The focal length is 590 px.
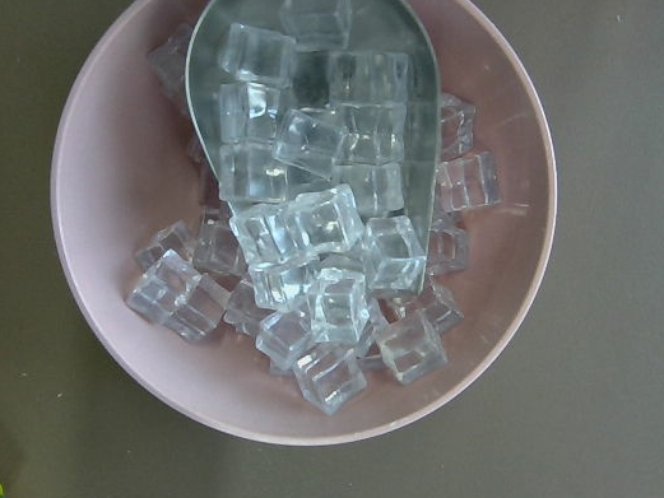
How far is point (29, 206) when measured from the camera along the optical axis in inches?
13.08

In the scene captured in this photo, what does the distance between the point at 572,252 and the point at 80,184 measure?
0.841 feet

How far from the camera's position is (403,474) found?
351mm

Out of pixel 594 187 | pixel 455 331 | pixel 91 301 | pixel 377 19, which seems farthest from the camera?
pixel 594 187

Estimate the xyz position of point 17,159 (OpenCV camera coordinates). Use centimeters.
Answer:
(-17.8, -5.0, 32.9)

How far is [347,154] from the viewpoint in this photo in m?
0.236

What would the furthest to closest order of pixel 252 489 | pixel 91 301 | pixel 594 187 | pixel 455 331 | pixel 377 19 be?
pixel 252 489 → pixel 594 187 → pixel 455 331 → pixel 91 301 → pixel 377 19

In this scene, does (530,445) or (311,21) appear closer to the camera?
(311,21)

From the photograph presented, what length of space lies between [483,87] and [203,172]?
5.77 inches

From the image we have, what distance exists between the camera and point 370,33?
224mm

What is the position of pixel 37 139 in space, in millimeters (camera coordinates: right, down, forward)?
(-165, -62, 327)

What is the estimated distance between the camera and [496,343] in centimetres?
24.1

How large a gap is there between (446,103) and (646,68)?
12.8cm

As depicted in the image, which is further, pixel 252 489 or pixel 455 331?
pixel 252 489

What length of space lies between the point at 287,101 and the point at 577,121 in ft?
0.567

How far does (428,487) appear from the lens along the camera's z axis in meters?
0.351

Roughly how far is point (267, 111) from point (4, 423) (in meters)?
0.257

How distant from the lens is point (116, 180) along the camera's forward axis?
0.268m

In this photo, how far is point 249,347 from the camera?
0.300m

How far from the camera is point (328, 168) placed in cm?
23.6

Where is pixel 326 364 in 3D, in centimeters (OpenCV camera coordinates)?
(-0.2, 5.1, 26.2)

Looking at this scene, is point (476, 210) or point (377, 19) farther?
point (476, 210)

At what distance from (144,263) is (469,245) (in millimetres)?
158
